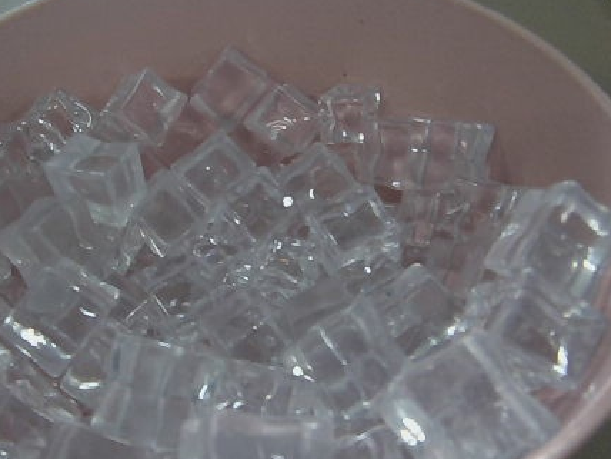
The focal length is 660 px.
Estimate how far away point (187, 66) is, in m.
0.249
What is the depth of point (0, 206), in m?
0.202
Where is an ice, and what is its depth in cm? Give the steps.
Location: (456, 408)
Edge pixels: (409, 448), (511, 381)
Size in pixels = √((511 - 409)² + (448 - 381)²) = 122 px
Physical size ≈ 2.4 cm
Depth = focal length · physical size / size in pixels = 660 · 2.4 / 122 = 13.0 cm
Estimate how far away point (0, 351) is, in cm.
15.4
